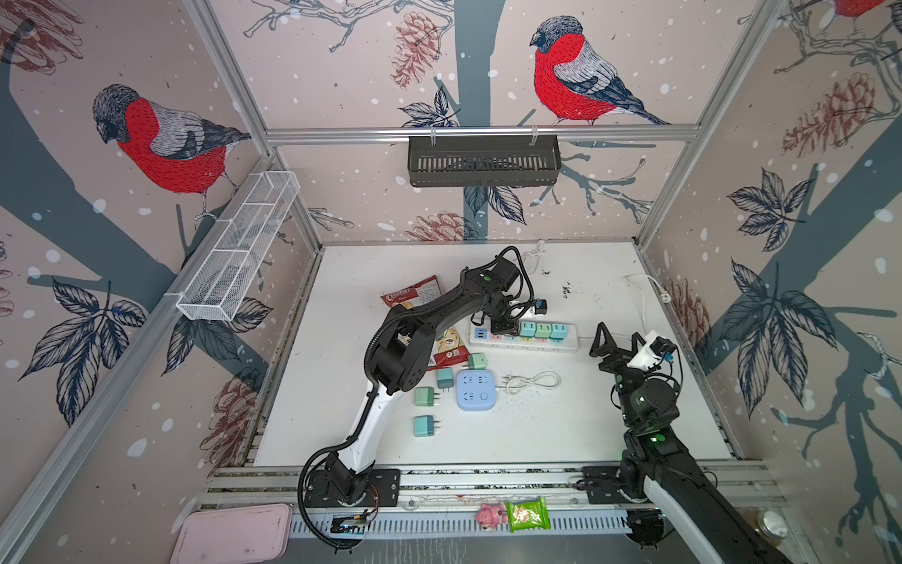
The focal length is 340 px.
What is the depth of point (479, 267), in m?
0.81
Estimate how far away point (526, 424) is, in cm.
84.1
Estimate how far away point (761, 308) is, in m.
0.75
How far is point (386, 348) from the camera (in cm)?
58.8
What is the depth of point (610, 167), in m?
1.05
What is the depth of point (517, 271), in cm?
82.4
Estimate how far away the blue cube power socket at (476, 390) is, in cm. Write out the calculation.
Real span ≈ 10.1 cm
Opposite edges: (476, 369), (476, 411)
Span in pixels = 411 − 369 = 42 px
Depth = focal length × real span ÷ span in pixels = 340 × 10.1 ÷ 42 = 81.8 cm
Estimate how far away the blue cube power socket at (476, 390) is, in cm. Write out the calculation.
Real span ≈ 10.6 cm
Opposite edges: (455, 390), (496, 390)
Span in pixels = 496 − 455 = 41 px
Depth = focal length × real span ÷ span in pixels = 340 × 10.6 ÷ 41 = 87.9 cm
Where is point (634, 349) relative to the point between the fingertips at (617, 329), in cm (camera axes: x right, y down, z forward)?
4.2, 4.8, 0.5
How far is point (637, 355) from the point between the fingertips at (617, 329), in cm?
10.7
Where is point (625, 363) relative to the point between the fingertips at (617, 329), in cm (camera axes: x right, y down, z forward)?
-2.5, 5.3, -9.1
